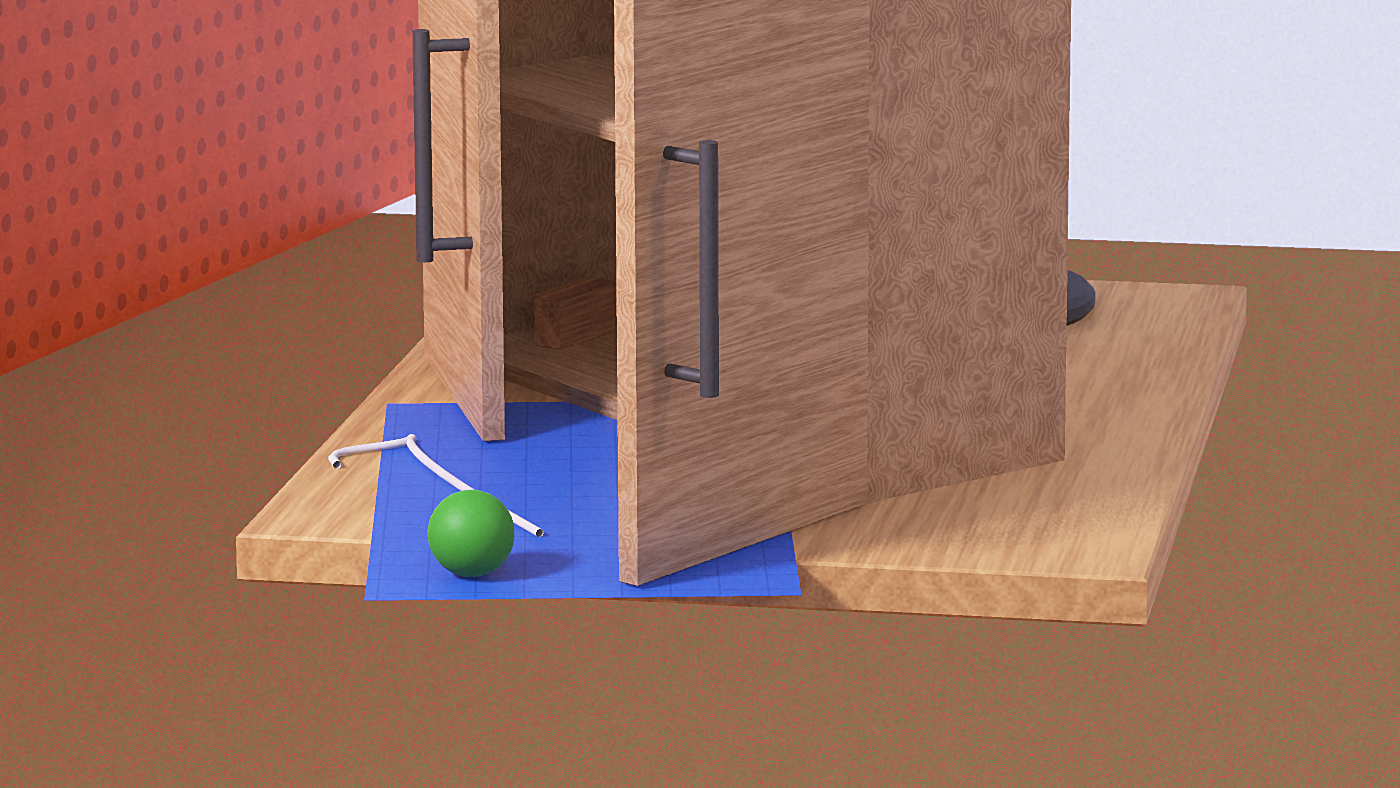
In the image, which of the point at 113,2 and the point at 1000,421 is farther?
the point at 113,2

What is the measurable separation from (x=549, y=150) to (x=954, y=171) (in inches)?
17.38

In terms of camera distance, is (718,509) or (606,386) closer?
(718,509)

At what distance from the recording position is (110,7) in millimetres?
7217

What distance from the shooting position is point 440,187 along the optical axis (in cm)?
341.2

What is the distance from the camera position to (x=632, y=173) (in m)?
2.950

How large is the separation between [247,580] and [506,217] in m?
0.472

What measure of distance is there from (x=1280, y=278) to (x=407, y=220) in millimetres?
1335

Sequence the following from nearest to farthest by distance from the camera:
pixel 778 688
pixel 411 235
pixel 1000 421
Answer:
pixel 1000 421
pixel 778 688
pixel 411 235

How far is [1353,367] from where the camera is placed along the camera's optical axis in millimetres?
7070

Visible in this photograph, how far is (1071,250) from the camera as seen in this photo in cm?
773.1

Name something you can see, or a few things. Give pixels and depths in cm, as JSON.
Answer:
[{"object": "ball", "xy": [471, 533], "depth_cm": 301.0}]

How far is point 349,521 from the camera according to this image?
315.1cm

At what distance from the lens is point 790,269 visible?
121.09 inches

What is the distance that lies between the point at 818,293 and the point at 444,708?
8.646ft

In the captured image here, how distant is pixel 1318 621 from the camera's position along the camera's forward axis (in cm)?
597.2

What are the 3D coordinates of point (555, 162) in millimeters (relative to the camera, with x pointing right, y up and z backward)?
(-97, 156, -3536)

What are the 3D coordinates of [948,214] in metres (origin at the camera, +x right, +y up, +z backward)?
(0.150, 0.108, -3.175)
